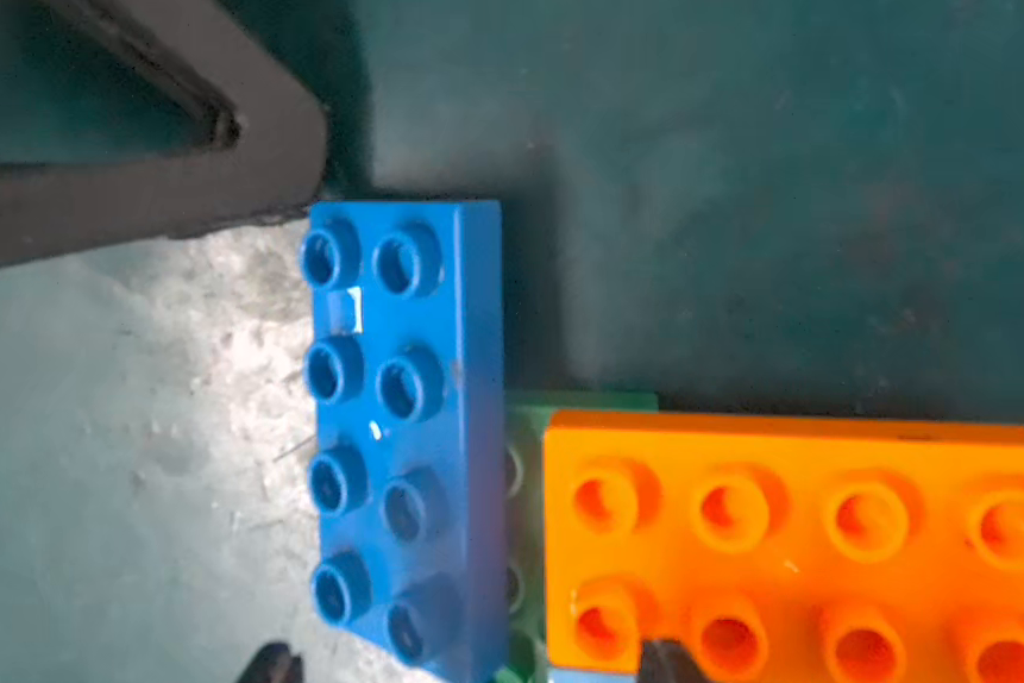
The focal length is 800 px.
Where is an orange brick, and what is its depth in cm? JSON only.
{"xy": [847, 557], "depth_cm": 10.2}
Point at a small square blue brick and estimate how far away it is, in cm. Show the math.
Pixel: (402, 264)
Opposite edges: (319, 447), (504, 443)
Size in pixels = sqrt((504 - 319)**2 + (447 - 443)**2) = 185 px
True size ~ 2.9 cm
Distance = focal length * true size / size in pixels = 800 * 2.9 / 185 = 12.5 cm
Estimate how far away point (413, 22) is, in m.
0.136
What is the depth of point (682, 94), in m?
0.128
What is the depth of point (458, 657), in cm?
11.5
